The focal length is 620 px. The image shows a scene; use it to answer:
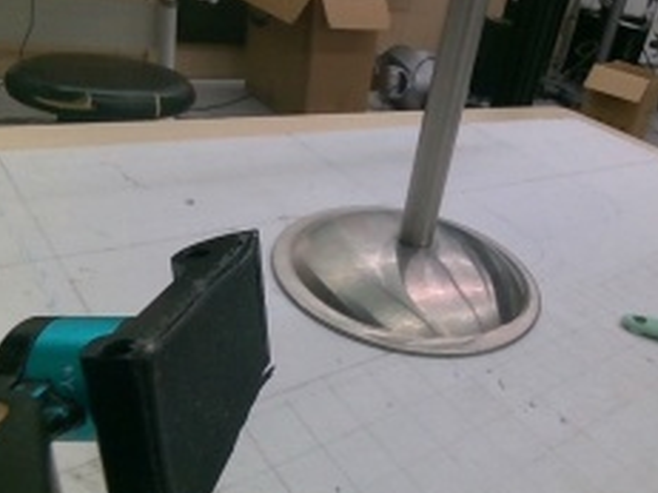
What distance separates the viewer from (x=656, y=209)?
0.487 m

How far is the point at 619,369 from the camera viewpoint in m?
0.288

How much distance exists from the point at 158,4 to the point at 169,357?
2.094 metres

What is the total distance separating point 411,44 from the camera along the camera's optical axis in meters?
3.014

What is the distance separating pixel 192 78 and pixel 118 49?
0.668m

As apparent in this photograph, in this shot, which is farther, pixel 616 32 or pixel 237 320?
pixel 616 32

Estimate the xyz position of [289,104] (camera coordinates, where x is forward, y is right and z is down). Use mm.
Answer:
(2450, -145, -553)

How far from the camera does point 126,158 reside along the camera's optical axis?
1.404 ft

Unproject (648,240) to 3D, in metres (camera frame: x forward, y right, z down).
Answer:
(0.429, 0.237, -0.004)

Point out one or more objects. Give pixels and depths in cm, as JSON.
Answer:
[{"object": "metal stand", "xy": [405, 283], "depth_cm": 32.1}]

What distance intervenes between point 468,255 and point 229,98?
7.686ft

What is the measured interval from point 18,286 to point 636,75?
9.862 feet

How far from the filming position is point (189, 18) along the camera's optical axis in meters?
2.566

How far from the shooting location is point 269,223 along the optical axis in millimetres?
374

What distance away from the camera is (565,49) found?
3574mm

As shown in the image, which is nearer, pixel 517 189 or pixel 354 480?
pixel 354 480

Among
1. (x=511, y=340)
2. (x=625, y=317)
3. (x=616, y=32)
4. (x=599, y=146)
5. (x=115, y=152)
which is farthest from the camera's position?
(x=616, y=32)

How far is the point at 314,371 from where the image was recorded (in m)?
0.266
